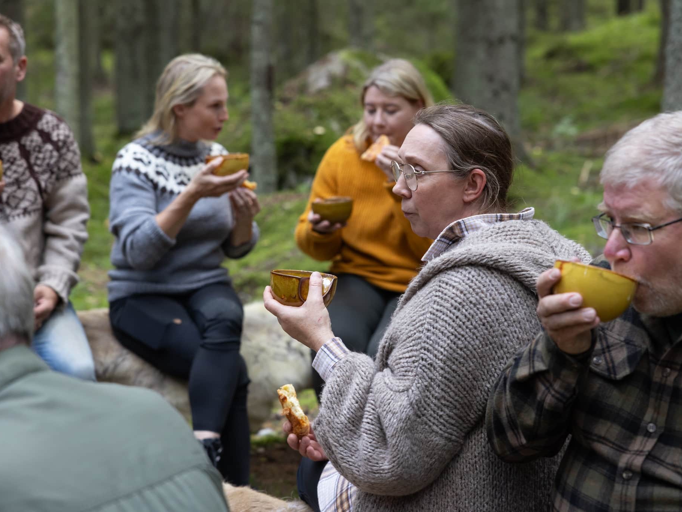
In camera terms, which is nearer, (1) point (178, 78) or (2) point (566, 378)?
(2) point (566, 378)

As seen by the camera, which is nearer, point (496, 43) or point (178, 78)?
point (178, 78)

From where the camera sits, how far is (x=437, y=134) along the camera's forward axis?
234 centimetres

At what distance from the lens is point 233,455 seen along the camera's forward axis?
368cm

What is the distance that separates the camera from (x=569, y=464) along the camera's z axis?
1864mm

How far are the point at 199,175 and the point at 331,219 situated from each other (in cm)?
67

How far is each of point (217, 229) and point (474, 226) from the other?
78.6 inches

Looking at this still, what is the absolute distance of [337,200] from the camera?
3.68m

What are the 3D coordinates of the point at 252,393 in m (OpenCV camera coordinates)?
(-0.49, 0.76, 4.13)

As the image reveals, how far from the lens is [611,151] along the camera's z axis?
5.91 ft

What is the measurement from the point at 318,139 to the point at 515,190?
6.02m

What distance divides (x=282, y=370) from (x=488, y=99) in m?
6.01

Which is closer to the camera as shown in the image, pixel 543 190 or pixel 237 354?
pixel 237 354

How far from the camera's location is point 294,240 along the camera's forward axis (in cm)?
713

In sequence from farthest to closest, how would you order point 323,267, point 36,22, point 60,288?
point 36,22
point 323,267
point 60,288

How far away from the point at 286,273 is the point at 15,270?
3.48ft

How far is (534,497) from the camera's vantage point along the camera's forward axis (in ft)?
6.65

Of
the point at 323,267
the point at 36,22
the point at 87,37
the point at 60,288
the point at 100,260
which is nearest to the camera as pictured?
the point at 60,288

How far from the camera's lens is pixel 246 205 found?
151 inches

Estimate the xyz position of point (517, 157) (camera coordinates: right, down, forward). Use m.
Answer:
(0.58, -0.33, 2.49)

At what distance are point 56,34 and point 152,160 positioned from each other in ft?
22.4

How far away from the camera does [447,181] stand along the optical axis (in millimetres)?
2314

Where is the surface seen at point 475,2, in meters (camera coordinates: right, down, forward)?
(1.87, -3.52, 10.45)
